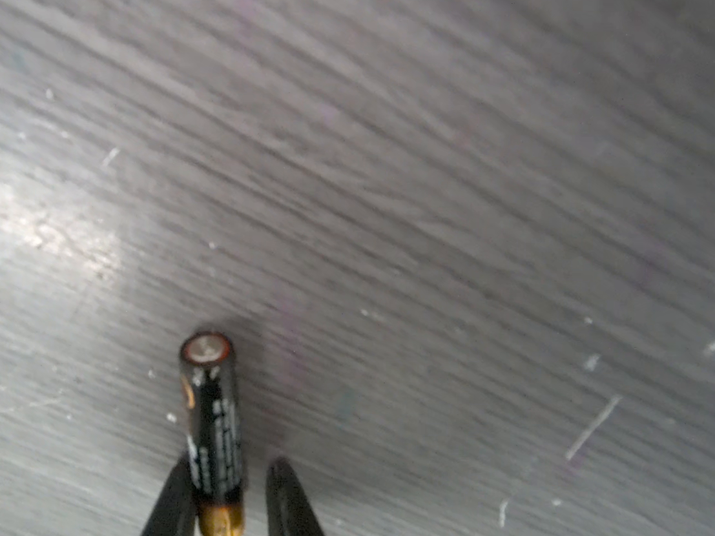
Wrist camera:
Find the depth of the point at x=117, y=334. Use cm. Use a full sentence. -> The point at x=117, y=334 has a depth from the camera of 7.4 cm.
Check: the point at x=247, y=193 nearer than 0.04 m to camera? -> No.
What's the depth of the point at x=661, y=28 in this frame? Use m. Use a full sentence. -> Measured from the camera, the point at x=661, y=28 is 0.074 m away.
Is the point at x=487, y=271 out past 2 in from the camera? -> Yes.
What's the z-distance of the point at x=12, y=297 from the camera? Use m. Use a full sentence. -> The distance from the camera to the point at x=12, y=297 is 0.066 m.
